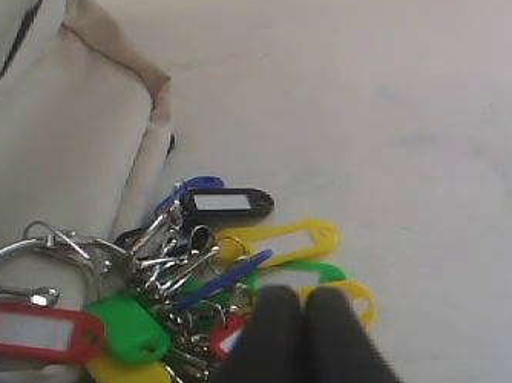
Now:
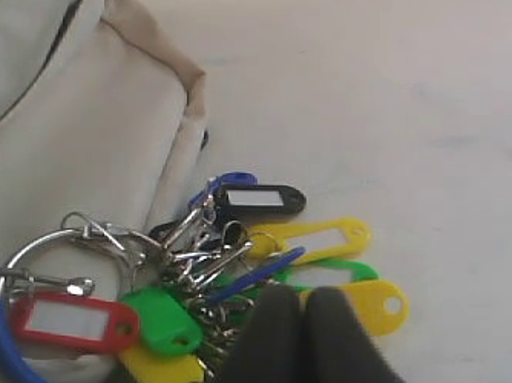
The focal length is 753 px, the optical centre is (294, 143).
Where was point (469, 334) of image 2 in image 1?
[437, 332]
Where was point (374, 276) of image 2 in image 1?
[342, 277]
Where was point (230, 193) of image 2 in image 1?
[197, 198]
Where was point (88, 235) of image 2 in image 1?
[51, 244]
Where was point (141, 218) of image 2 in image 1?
[107, 225]
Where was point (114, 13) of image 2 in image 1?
[75, 18]
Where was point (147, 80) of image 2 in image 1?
[112, 86]
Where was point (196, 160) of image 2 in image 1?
[163, 165]
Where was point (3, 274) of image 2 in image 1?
out of view
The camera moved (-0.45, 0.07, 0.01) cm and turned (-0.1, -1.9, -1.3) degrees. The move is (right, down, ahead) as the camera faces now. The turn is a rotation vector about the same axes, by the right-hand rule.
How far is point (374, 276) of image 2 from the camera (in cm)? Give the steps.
In image 1: (342, 277)
Lens distortion: small
Without the rotation = (342, 277) rotated by (0.1, 1.9, 1.3) degrees = (364, 277)
Disparity in x = 364 - 374 = -10 px
Pixels from centre = 364 - 294 = 70 px
Depth = (focal length × move right - pixels from centre × move ahead) / disparity = (753 × (-0.45) - 70 × 0.01) / (-10) = (-338.85 - 0.7) / (-10) = -339.55 / (-10) = 34.0 cm
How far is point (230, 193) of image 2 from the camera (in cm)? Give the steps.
In image 1: (197, 198)
Lens distortion: small
Without the rotation = (197, 198) rotated by (0.1, 1.9, 1.3) degrees = (221, 195)
Disparity in x = 221 - 230 = -9 px, too small to triangulate
Depth ≈ 37.7 cm
